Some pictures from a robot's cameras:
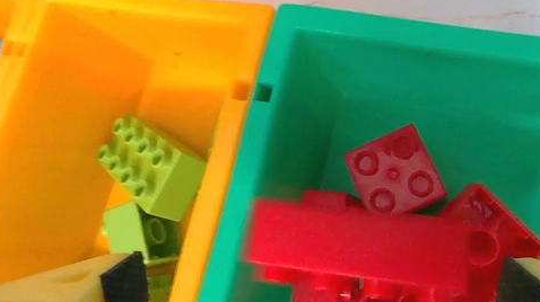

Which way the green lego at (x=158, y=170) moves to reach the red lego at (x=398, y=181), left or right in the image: right.
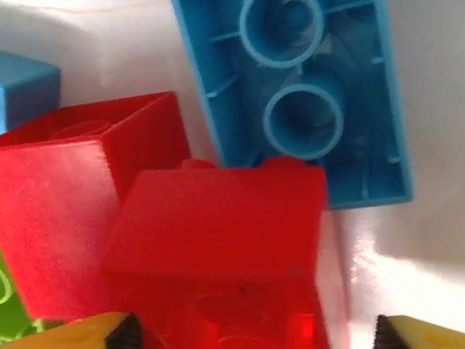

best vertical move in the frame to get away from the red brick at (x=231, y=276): down
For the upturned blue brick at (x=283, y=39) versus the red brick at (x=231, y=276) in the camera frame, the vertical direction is up.
